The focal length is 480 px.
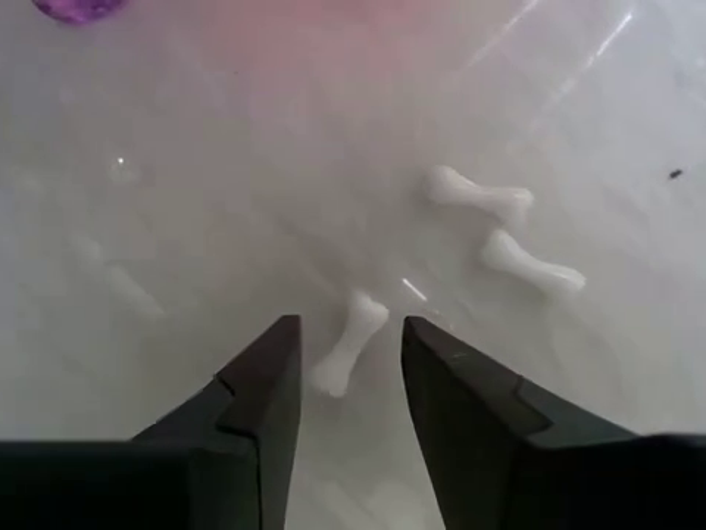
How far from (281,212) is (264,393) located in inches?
2.37

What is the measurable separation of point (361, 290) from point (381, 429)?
3.4 centimetres

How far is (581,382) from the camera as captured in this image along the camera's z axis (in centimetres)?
12.4

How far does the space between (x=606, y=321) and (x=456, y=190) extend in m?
0.050

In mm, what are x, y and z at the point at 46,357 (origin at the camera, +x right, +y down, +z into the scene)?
(-76, 23, 114)

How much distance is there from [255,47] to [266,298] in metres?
0.064

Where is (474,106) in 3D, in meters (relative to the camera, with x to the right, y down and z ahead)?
(0.031, -0.041, 0.126)

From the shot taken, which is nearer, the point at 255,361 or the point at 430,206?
the point at 255,361

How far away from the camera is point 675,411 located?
0.412 feet

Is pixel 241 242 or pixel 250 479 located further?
pixel 241 242

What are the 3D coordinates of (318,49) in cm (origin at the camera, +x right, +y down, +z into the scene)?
(-0.9, -5.6, 12.3)

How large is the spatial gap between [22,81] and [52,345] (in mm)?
68

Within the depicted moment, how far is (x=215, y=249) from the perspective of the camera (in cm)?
11.8

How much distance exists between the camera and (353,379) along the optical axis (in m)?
0.119

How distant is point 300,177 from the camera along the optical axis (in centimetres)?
12.1

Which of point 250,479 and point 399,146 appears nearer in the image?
point 250,479

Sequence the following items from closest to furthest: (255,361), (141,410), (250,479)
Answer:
1. (250,479)
2. (255,361)
3. (141,410)

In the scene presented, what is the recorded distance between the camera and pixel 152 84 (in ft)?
0.391

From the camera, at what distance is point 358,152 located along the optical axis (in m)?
0.123

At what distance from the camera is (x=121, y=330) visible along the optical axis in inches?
4.55

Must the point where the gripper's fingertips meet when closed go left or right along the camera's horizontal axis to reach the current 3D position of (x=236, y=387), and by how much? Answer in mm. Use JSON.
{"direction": "left", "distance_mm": 20}

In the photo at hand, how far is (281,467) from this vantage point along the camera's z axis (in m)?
0.077

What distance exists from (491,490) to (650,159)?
3.99 inches

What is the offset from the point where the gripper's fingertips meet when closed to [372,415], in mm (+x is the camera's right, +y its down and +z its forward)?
(2, 19, 10)

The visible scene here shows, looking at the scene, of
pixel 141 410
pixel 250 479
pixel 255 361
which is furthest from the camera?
pixel 141 410

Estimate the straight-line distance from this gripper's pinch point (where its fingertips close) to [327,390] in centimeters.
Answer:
1.8

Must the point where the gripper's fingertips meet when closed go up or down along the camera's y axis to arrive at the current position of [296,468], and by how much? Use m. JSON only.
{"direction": "down", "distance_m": 0.032}
